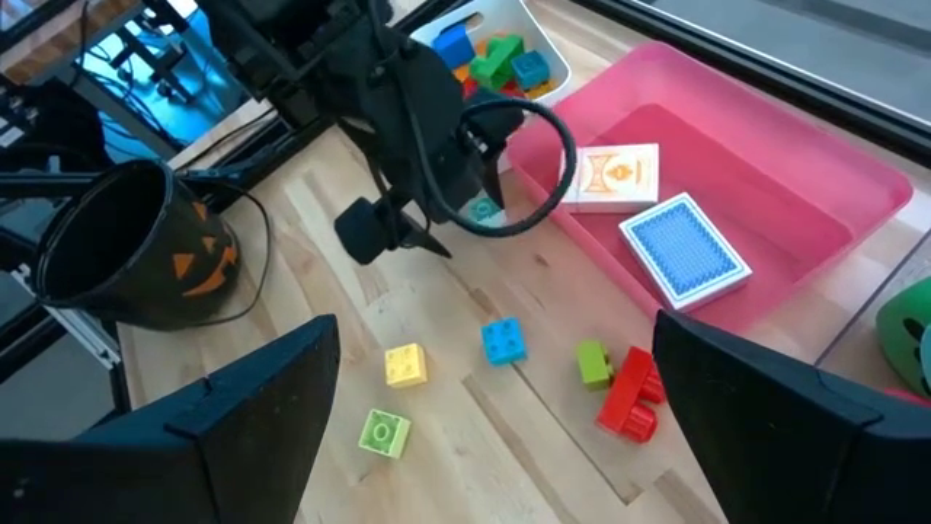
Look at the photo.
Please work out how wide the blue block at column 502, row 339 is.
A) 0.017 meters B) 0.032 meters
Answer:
B
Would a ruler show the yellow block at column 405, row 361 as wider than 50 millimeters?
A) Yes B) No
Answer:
B
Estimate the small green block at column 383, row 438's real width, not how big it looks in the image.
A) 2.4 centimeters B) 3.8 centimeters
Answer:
B
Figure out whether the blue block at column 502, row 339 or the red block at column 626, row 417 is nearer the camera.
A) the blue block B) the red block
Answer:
B
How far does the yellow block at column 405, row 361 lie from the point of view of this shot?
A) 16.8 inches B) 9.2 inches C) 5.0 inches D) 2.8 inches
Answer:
A
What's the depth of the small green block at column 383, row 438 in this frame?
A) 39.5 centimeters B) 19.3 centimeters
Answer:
A
